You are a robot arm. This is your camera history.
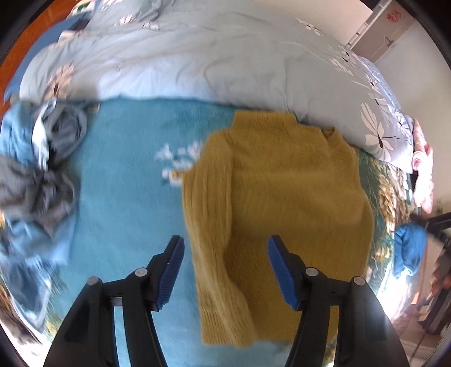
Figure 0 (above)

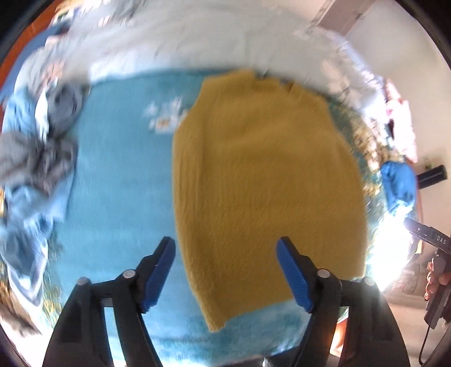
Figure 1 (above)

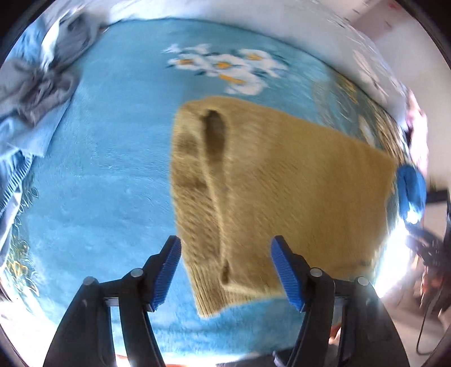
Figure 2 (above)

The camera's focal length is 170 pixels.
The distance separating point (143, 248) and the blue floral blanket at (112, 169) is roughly 8.1 centimeters.
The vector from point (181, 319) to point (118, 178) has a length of 15.0 centimeters.
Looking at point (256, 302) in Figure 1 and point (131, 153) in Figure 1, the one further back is point (131, 153) in Figure 1.
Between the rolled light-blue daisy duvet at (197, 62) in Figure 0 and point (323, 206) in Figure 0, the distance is 31.7 centimeters.
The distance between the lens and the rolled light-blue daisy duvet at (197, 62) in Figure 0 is 24.0 centimeters.
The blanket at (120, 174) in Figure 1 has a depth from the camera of 23.6 centimeters.
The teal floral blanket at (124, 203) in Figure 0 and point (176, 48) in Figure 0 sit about 28.2 centimeters from each other.
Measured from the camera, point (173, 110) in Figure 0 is 28.0 centimeters away.
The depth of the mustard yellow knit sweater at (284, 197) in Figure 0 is 22.7 centimeters.
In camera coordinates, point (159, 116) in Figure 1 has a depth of 26.2 centimeters.
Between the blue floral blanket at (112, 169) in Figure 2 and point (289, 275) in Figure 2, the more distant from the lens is the blue floral blanket at (112, 169) in Figure 2.
